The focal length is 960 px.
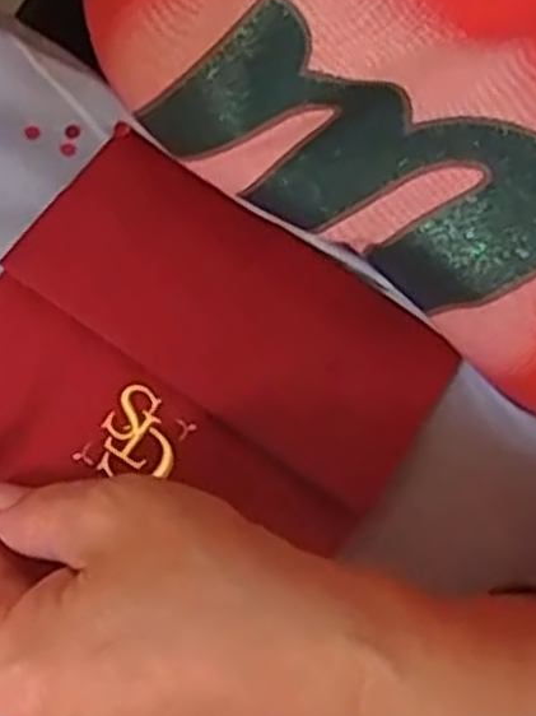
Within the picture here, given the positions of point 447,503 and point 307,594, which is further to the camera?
point 447,503

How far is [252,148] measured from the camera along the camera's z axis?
27.7 cm

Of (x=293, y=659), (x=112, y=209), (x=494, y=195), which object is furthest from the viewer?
(x=112, y=209)

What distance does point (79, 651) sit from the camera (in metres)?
0.220

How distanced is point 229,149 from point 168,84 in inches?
1.01

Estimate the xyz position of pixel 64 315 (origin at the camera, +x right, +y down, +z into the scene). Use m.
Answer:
(-0.065, -0.014, 0.301)

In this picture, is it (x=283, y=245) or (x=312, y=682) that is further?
(x=283, y=245)

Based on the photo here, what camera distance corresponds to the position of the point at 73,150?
32.9 cm

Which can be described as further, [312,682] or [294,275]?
[294,275]

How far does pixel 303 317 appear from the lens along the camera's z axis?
0.306 meters

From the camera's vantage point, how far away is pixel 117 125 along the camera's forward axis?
0.327 metres

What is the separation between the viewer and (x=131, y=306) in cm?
30.3

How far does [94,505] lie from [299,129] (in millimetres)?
116

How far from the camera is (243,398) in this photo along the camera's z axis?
0.985ft

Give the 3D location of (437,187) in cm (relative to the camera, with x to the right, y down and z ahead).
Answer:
(4.6, -4.7, 26.7)

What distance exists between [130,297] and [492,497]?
0.135 metres

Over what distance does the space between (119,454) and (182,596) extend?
0.080 meters

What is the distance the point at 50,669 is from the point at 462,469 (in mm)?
160

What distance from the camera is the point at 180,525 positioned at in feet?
0.754

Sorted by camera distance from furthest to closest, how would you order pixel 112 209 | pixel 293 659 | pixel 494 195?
pixel 112 209
pixel 494 195
pixel 293 659

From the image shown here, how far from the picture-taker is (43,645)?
0.221m

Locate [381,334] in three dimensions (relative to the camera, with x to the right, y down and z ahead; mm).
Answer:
(36, -8, 307)
